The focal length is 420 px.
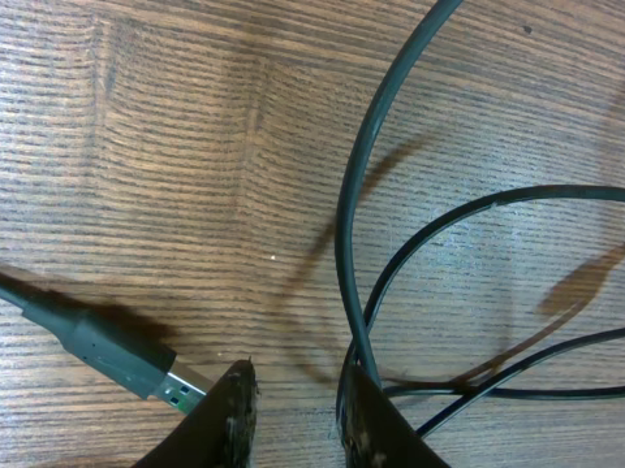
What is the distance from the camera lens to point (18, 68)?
0.090 metres

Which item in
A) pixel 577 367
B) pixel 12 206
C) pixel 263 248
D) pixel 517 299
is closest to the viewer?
pixel 12 206

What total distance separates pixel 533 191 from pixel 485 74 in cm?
4.4

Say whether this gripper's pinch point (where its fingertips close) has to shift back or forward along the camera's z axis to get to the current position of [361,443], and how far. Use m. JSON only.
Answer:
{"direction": "back", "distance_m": 0.023}

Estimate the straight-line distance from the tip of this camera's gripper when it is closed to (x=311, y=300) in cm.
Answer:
3.7

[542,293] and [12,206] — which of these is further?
[542,293]

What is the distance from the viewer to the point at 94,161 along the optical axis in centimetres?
10.0

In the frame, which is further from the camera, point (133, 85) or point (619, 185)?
point (619, 185)

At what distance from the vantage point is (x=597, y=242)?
0.531ft

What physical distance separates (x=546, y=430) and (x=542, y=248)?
8.8 cm

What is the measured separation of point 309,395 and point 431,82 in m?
0.104

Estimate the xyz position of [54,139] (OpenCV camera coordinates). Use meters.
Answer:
(-0.060, -0.022, 0.096)

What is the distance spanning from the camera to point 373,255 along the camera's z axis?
13.2 cm

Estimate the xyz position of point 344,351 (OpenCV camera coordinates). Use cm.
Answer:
(1.0, 3.8, 13.8)

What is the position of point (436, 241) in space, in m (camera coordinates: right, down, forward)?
(0.040, 0.002, 0.138)

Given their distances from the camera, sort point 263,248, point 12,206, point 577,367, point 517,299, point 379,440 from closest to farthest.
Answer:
point 379,440 → point 12,206 → point 263,248 → point 517,299 → point 577,367

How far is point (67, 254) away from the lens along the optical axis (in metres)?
0.103

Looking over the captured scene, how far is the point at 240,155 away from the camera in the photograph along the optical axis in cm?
11.1

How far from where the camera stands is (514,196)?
0.143 m

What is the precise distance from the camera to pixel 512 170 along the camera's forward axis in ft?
0.460

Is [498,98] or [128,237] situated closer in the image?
[128,237]

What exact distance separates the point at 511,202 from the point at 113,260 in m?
0.125

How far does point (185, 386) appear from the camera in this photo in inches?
4.25

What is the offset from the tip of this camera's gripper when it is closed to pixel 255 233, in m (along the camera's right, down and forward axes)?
(-0.013, -0.034, 0.023)

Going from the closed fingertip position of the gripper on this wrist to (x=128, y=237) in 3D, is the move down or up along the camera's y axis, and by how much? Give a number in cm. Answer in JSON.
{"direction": "up", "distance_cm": 3.3}

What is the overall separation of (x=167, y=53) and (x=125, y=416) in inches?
3.92

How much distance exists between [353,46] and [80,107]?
0.070 meters
